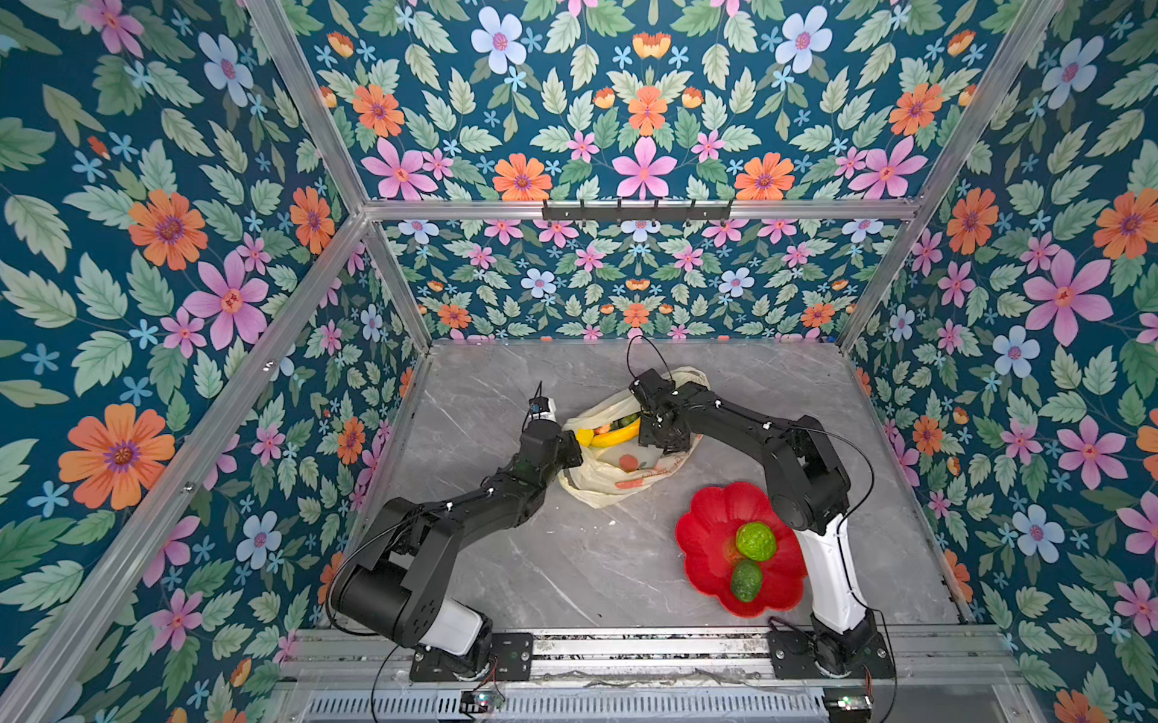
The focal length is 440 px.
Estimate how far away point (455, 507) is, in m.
0.529
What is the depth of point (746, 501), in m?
0.908
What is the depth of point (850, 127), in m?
0.836
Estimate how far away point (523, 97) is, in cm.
79.2
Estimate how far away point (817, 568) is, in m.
0.622
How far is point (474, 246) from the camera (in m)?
1.035
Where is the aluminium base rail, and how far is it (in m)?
(711, 661), 0.755 m
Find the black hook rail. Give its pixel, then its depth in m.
(694, 211), 0.936 m
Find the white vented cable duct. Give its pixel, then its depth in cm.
(670, 705), 71.6 cm
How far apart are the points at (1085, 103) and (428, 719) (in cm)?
136.4
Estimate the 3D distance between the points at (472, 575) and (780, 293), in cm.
97.3
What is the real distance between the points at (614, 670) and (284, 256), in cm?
90.5
